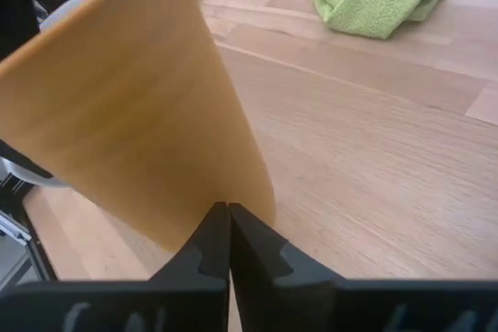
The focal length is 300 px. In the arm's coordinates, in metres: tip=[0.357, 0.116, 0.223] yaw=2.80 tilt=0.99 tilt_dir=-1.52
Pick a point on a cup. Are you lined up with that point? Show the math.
Cup: at (108, 100)
Where the gripper would land if it went straight down: (341, 291)
Offset right in the image ≈ -0.014 m
Offset up in the image ≈ 0.022 m
Image right, in the arm's axes = (cos(yaw), sin(yaw)) = (cos(2.80), sin(2.80)) = (-0.942, 0.335)
Image up, in the arm's axes = (-sin(yaw), cos(yaw)) = (-0.335, -0.942)
Move = offset right × image right + offset up × image up = -0.014 × (-0.942, 0.335) + 0.022 × (-0.335, -0.942) = (0.006, -0.025) m
Target = tip + move = (0.357, 0.116) + (0.006, -0.025) = (0.363, 0.091) m
Length of the move = √(0.006² + (-0.025)²) = 0.026 m
Lined up (within 0.02 m)? 0.026 ≥ 0.02, so no
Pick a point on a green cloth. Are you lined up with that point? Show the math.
Green cloth: at (366, 17)
Where the gripper would land if it went straight down: (341, 291)
Offset right in the image ≈ 0.102 m
Offset up in the image ≈ 0.320 m
Image right, in the arm's axes = (cos(yaw), sin(yaw)) = (cos(2.80), sin(2.80)) = (-0.942, 0.335)
Image up, in the arm's axes = (-sin(yaw), cos(yaw)) = (-0.335, -0.942)
Move = offset right × image right + offset up × image up = 0.102 × (-0.942, 0.335) + 0.320 × (-0.335, -0.942) = (-0.203, -0.267) m
Target = tip + move = (0.357, 0.116) + (-0.203, -0.267) = (0.154, -0.151) m
Length of the move = √((-0.203)² + (-0.267)²) = 0.335 m
Lined up (within 0.02 m)? 0.335 ≥ 0.02, so no
